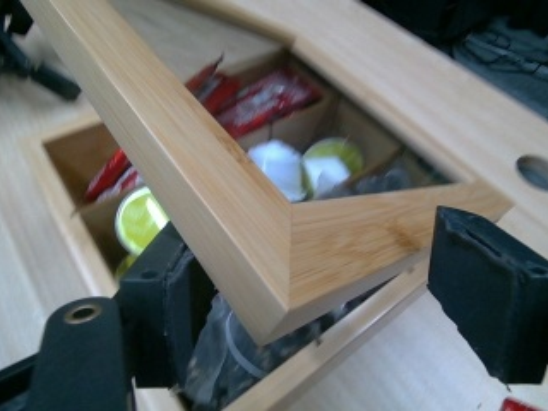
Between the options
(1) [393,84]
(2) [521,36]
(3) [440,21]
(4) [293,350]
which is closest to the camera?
(4) [293,350]

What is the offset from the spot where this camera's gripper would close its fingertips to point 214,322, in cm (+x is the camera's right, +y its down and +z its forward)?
(-4.5, 5.6, 8.6)

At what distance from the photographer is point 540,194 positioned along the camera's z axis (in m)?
0.349

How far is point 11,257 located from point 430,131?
0.397m

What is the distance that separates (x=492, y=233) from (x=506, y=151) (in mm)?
368

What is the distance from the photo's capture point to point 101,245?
229 millimetres

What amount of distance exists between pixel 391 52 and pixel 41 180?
423 mm

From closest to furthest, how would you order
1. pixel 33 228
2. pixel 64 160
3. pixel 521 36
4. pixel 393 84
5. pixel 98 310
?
pixel 98 310 → pixel 64 160 → pixel 33 228 → pixel 393 84 → pixel 521 36

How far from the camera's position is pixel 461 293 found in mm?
81

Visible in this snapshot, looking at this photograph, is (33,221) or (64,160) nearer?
(64,160)

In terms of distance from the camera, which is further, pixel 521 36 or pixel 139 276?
pixel 521 36

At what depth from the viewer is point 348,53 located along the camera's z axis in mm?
467

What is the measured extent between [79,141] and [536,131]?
456 millimetres

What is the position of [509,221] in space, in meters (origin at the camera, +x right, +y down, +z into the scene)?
(0.214, 0.015, 0.327)

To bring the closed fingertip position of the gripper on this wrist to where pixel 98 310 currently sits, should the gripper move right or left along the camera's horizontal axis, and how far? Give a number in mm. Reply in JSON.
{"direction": "left", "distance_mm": 43}

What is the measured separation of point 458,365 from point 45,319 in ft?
0.926

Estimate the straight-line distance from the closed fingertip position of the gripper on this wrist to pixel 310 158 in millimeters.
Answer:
173

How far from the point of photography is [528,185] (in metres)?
0.355

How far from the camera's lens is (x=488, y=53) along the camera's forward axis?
1719 mm

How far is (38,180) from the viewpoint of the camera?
23.3 centimetres

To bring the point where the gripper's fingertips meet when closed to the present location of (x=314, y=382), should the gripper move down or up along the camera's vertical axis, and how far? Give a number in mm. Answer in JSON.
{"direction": "down", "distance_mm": 108}

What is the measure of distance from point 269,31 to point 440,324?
27.3 cm

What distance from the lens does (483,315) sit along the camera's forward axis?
7.3 centimetres

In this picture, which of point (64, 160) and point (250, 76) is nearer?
point (64, 160)

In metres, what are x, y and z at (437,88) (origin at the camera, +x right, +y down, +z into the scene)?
(0.197, -0.141, 0.438)

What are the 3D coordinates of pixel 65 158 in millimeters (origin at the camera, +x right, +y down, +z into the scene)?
(-147, -33, 269)

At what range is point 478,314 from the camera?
75 millimetres
